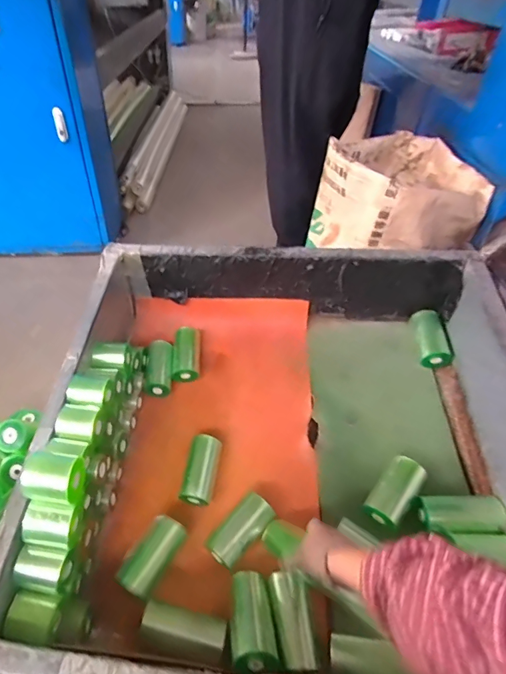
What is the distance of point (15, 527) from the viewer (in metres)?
0.512

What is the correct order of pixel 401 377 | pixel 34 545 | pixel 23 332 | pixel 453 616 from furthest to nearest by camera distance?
pixel 23 332 → pixel 401 377 → pixel 34 545 → pixel 453 616

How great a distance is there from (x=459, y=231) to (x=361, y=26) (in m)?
0.485

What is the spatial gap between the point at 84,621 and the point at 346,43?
119.8 cm

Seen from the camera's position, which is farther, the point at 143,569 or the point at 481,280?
the point at 481,280

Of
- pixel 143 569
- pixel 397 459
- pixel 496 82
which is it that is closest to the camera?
pixel 143 569

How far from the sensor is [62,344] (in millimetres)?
1097

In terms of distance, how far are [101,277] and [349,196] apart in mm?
586

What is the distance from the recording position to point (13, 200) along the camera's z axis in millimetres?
1309

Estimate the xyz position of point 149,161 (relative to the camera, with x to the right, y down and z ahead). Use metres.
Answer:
(-0.694, -1.113, 2.586)

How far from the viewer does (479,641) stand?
33.4 centimetres

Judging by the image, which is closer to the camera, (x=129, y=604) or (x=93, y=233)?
(x=129, y=604)

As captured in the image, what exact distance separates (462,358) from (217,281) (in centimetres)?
54.5

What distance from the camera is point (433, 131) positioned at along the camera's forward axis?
3.643ft

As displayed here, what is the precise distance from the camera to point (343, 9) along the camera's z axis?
2.801 ft

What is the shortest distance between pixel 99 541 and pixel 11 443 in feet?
0.786

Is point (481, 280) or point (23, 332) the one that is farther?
point (23, 332)

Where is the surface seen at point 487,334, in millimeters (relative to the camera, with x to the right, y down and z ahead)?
(423, 0, 833)

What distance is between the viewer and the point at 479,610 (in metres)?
0.337

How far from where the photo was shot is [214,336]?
1008mm

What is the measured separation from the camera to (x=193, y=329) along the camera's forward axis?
3.206 feet

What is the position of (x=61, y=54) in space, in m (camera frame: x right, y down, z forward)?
(-0.525, -0.754, 1.059)

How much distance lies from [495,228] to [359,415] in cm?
41.4
